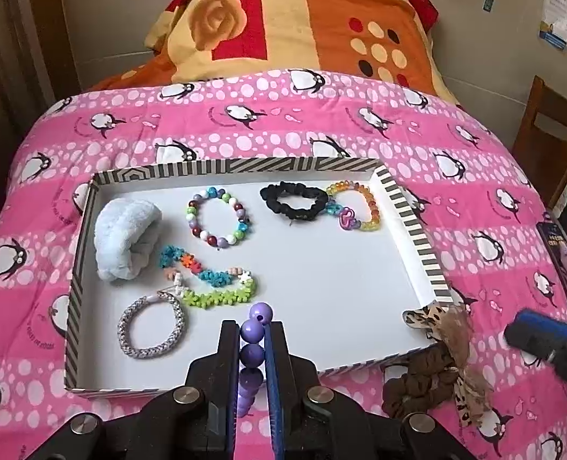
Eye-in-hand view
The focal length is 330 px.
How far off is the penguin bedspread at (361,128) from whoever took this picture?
~442 mm.
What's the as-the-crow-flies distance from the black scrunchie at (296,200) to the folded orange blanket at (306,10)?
~375 mm.
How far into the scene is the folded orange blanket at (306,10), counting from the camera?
~486 mm.
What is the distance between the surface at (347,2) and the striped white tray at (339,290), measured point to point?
~529 mm.
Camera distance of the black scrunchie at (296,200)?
~362 mm.
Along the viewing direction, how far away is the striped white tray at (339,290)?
~303 mm.
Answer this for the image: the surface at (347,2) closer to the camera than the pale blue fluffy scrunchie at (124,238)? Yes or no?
No.
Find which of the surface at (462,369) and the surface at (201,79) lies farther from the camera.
The surface at (201,79).
